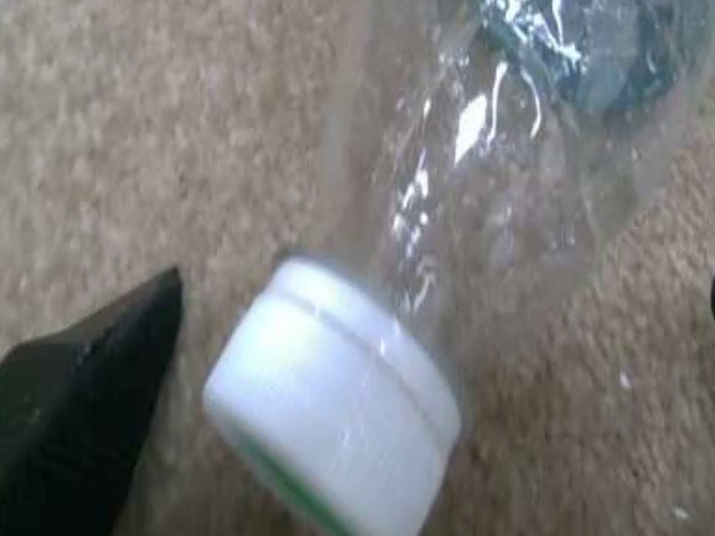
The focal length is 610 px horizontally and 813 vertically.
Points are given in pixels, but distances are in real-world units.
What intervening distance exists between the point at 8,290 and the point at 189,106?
48 millimetres

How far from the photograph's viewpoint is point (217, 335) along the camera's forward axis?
123 mm

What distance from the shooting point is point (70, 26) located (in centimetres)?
14.7

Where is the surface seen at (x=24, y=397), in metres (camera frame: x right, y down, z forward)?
(-0.045, 0.013, 0.084)

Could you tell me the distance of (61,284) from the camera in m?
0.13

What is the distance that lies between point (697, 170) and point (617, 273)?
3.4cm

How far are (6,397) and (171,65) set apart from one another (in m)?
0.08

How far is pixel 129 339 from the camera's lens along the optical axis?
10.0 centimetres

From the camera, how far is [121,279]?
0.419ft

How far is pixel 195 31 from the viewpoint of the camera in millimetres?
149

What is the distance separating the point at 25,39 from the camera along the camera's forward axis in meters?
0.14

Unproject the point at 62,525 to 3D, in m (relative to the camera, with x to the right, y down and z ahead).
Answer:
(-0.040, 0.026, 0.084)

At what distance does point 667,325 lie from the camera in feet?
0.43
